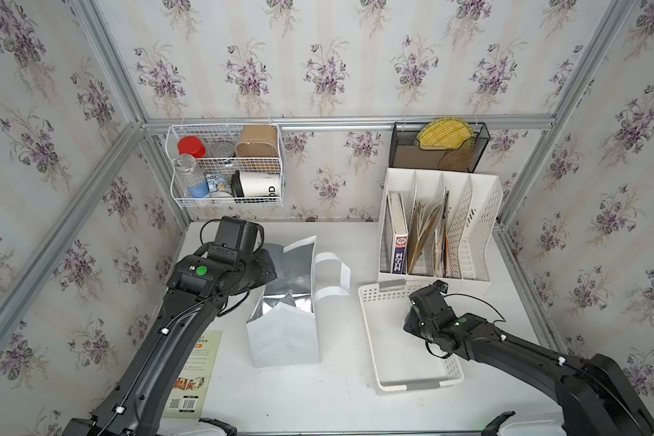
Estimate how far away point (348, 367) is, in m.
0.882
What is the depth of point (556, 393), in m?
0.466
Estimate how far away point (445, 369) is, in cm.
87.1
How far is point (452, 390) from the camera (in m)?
0.847
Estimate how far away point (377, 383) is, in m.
0.774
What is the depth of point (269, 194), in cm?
96.5
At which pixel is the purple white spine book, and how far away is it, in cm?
(397, 211), 90.8 cm
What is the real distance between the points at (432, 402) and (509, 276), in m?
0.494
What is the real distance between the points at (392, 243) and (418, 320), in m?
0.231
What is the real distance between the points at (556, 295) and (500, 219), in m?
0.356
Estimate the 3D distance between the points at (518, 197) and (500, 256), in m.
0.228
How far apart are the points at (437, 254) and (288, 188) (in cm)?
56.4
